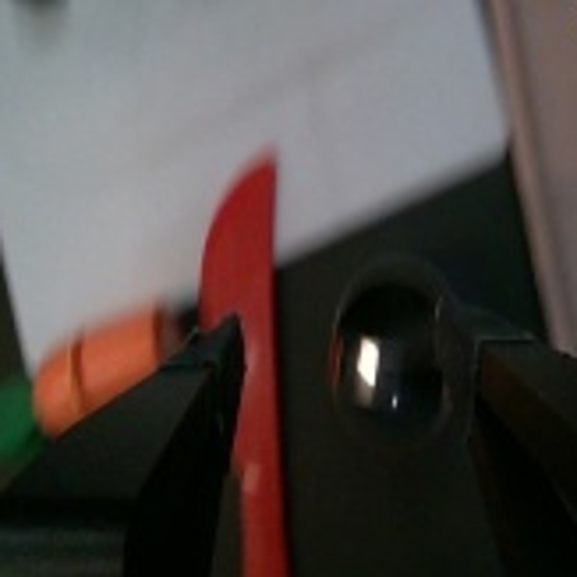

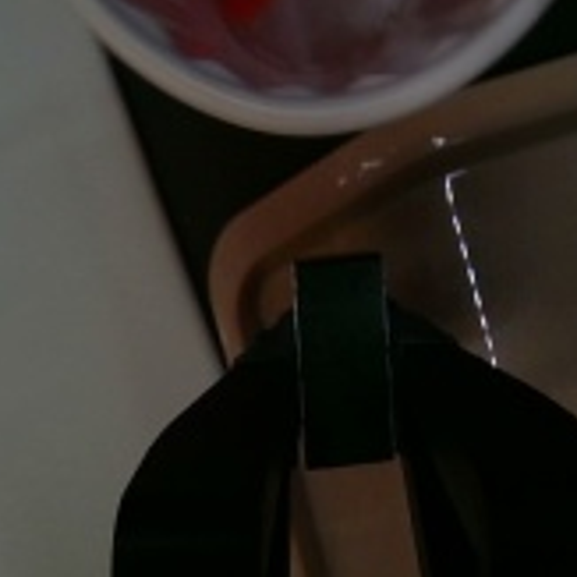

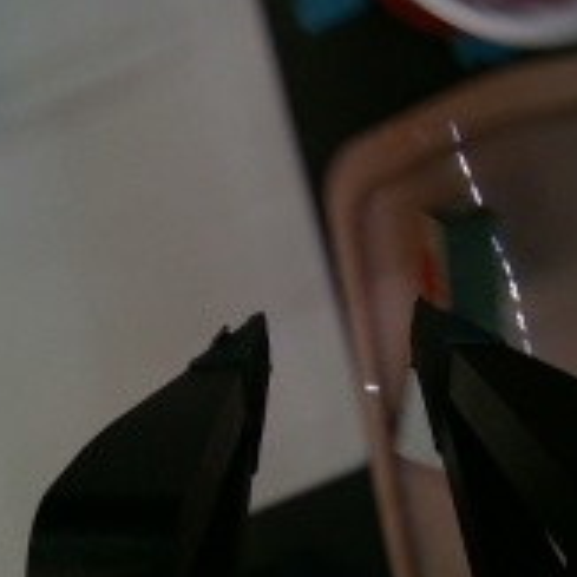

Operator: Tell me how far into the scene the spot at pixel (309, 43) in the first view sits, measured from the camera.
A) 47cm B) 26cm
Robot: B
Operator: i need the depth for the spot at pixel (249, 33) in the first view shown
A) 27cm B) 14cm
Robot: A
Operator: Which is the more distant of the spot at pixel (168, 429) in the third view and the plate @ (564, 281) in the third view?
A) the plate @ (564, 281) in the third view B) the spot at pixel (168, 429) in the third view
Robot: A
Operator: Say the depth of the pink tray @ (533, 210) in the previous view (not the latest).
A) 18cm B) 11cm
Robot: A
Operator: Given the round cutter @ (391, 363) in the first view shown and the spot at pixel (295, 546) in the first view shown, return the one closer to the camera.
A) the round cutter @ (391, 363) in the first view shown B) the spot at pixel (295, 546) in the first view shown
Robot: A
